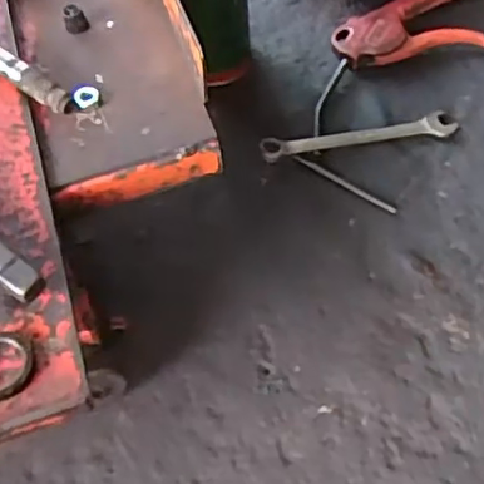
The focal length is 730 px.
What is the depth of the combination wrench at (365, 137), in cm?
57.5
